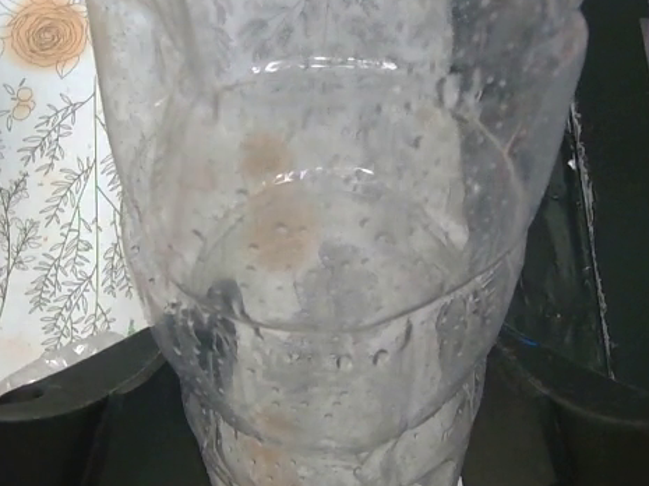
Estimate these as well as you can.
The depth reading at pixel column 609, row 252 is 12.0 inches.
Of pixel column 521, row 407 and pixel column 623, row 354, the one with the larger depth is pixel column 623, row 354.
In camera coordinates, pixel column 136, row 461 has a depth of 3.3 inches.
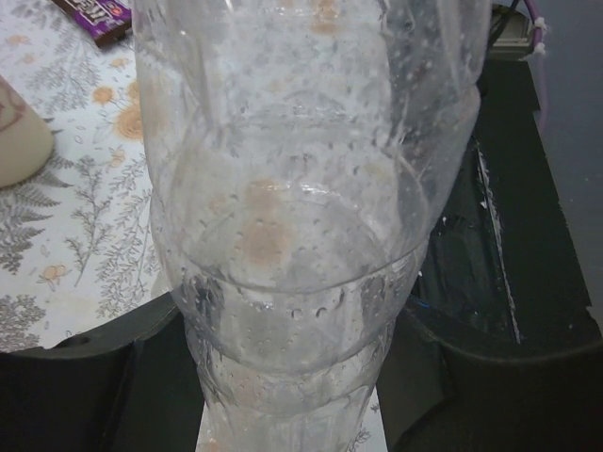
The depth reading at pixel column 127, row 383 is 2.8 inches.
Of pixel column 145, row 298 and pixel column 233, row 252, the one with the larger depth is pixel column 145, row 298.
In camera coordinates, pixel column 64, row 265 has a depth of 11.1 inches.
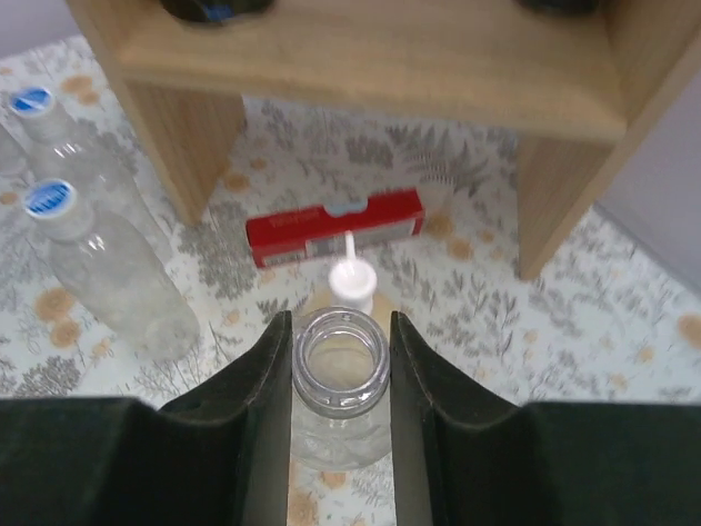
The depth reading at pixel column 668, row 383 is 16.6 inches.
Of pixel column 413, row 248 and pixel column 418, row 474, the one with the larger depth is pixel column 413, row 248.
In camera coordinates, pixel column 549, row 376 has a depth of 16.7 inches.
